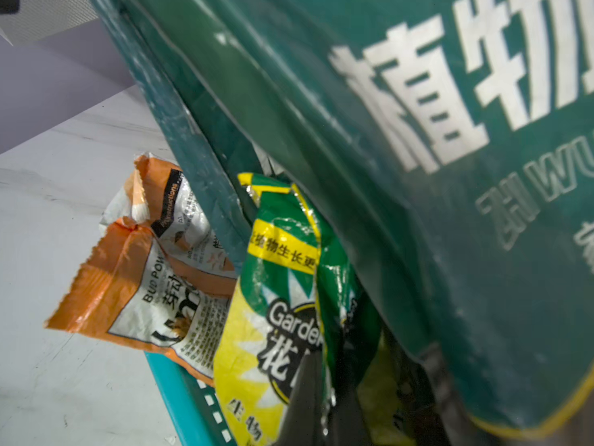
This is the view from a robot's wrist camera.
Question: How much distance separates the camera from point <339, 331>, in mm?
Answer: ~82 mm

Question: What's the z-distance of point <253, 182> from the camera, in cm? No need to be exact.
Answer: ~10 cm

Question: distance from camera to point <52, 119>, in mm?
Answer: ~473 mm

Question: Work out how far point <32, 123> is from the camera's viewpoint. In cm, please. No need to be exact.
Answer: ~46 cm

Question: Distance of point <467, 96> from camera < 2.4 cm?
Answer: No

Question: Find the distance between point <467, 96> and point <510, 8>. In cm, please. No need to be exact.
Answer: ~2 cm

